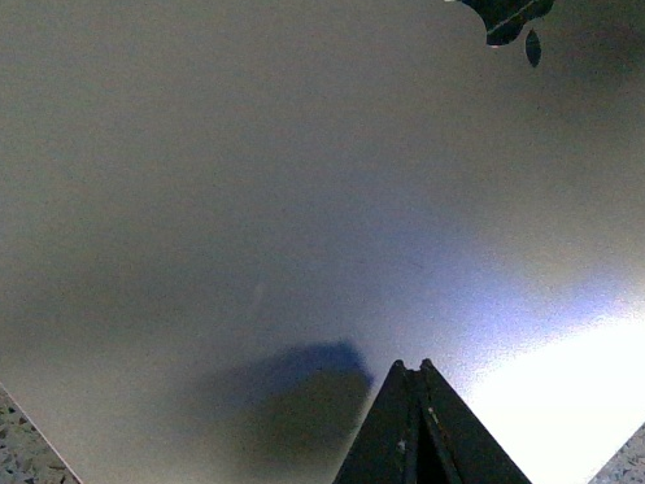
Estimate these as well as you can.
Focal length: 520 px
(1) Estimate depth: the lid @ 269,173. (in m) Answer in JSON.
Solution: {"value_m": 0.112}
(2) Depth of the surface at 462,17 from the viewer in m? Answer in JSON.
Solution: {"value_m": 0.123}
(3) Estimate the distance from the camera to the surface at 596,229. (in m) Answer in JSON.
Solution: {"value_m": 0.120}
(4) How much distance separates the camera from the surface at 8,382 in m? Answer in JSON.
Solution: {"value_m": 0.106}
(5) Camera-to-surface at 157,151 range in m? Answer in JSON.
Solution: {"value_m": 0.110}
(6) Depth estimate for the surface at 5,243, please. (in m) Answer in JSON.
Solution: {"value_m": 0.105}
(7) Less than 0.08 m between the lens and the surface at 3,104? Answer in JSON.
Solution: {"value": false}
